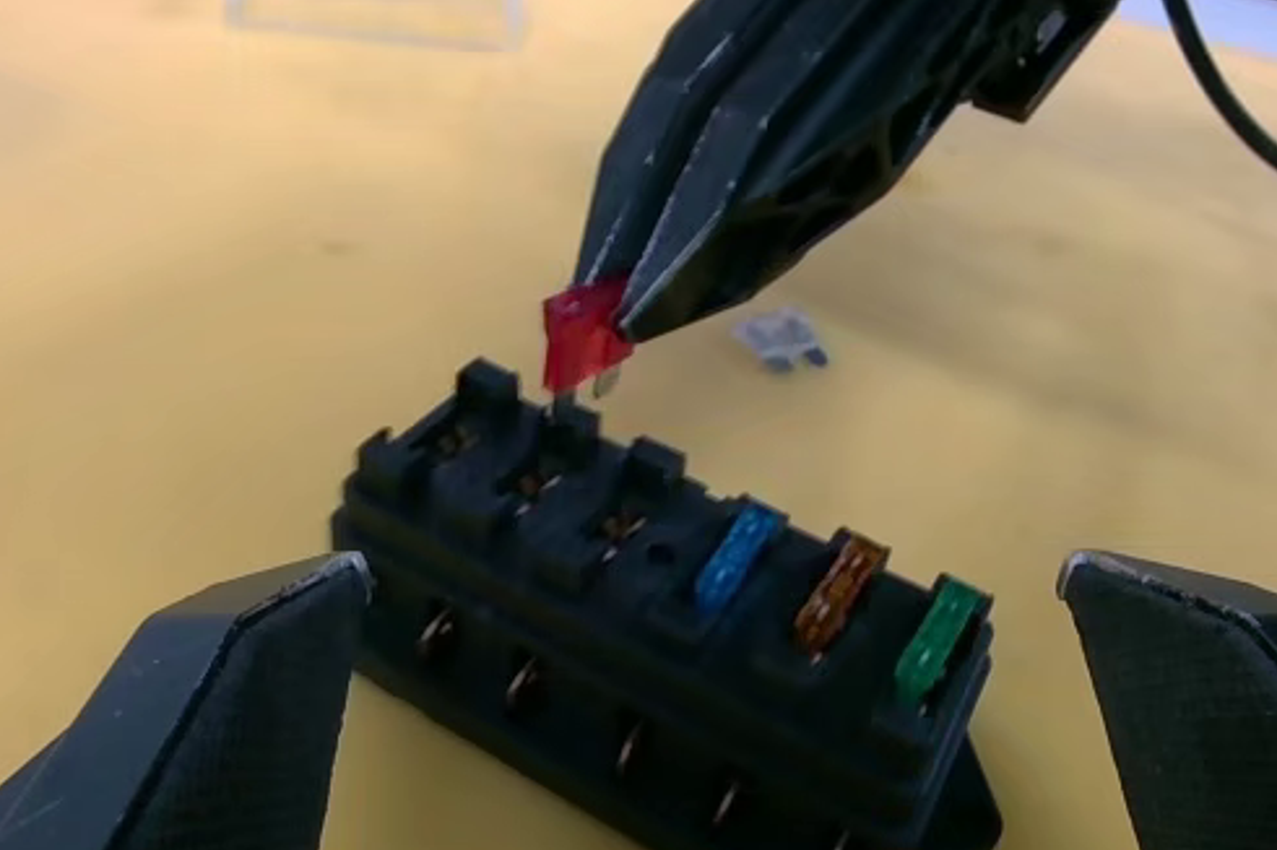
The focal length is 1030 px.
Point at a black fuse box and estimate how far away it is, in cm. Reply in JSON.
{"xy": [659, 677], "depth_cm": 13.4}
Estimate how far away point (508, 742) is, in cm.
14.9
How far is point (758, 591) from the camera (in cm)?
14.1
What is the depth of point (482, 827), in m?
0.150
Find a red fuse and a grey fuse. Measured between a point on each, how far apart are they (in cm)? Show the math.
Red fuse: at (583, 334), depth ≈ 13.5 cm
Grey fuse: at (778, 347), depth ≈ 24.3 cm
Gap across the image ≈ 4.5 cm
Depth gap = 24.3 − 13.5 = 10.8 cm
Straight-line distance = √(gap across the image² + depth gap²) = √(4.5² + 10.8²) = 11.7 cm
